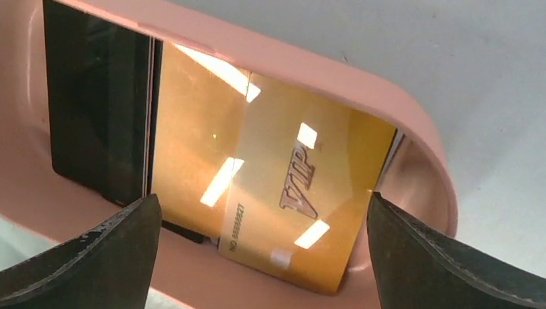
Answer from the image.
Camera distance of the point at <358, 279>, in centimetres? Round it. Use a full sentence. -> The range from the camera to the point at <358, 279> is 18 centimetres.
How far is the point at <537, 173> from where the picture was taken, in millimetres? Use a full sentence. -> The range from the camera to the point at <537, 173> is 170 millimetres.
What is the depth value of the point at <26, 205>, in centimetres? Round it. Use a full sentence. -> Measured from the camera, the point at <26, 205> is 19 centimetres away.
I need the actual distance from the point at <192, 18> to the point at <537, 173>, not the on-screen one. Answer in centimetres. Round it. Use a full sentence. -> The segment joining the point at <192, 18> and the point at <537, 173> has a length of 15 centimetres.
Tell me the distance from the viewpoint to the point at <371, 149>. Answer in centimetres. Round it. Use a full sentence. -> From the viewpoint of this photo, the point at <371, 149> is 16 centimetres away.
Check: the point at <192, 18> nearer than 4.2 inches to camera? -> Nope.
